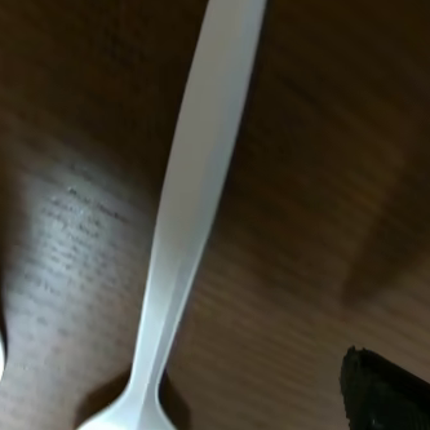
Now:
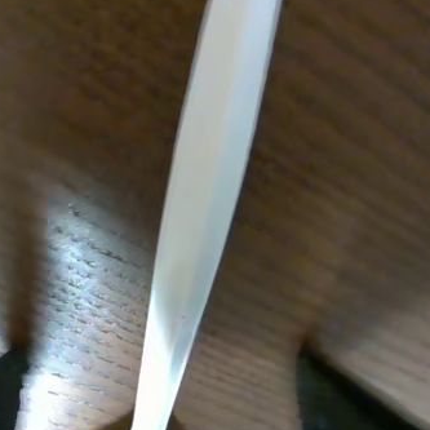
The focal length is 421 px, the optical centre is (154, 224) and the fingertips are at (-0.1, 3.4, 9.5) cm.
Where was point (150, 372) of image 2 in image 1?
[146, 330]
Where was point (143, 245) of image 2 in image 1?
[147, 211]
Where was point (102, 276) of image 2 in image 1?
[108, 237]
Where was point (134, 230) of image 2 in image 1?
[139, 196]
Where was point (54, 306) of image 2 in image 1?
[65, 264]
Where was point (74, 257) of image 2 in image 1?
[84, 217]
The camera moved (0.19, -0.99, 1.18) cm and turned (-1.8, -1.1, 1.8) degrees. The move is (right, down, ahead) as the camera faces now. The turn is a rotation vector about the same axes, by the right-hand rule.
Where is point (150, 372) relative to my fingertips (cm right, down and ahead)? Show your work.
Match in image 1: (146, 330)
Lens distortion: small
Without the rotation = (146, 330) rotated by (1.8, 1.1, -1.8) degrees = (157, 316)
Shift in y = 316 - 372 = -56 px
Pixels from centre = 316 - 224 = 92 px
Depth = (focal length × move down - pixels from centre × move ahead) / shift = (421 × (-0.99) - 92 × 1.18) / (-56) = (-416.79 - 108.56) / (-56) = -525.35 / (-56) = 9.4 cm
Right of the camera = (x - centre x) × depth / focal length = (150 - 154) × 9.4 / 421 = -0.1 cm
Down from the camera = (y - centre y) × depth / focal length = (372 - 224) × 9.4 / 421 = 3.3 cm
Offset = (right, down, depth) - fingertips = (-0.1, 3.3, 9.4) - (-0.1, 3.4, 9.5) = (0.0, -0.1, -0.1) cm
Between the fingers? yes
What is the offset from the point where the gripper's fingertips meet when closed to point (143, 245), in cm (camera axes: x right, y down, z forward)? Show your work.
Match in image 1: (147, 211)
Lens distortion: small
Without the rotation = (147, 211) rotated by (1.8, 1.1, -1.8) degrees = (154, 198)
Shift in y = 198 - 245 = -47 px
Pixels from centre = 198 - 224 = -26 px
Depth = (focal length × move down - pixels from centre × move ahead) / shift = (421 × (-0.99) - (-26) × 1.18) / (-47) = (-416.79 - (-30.68)) / (-47) = -386.11 / (-47) = 8.2 cm
Right of the camera = (x - centre x) × depth / focal length = (143 - 154) × 8.2 / 421 = -0.2 cm
Down from the camera = (y - centre y) × depth / focal length = (245 - 224) × 8.2 / 421 = 0.4 cm
Offset = (right, down, depth) - fingertips = (-0.2, 0.4, 8.2) - (-0.1, 3.4, 9.5) = (-0.1, -3.0, -1.3) cm
Between the fingers? no
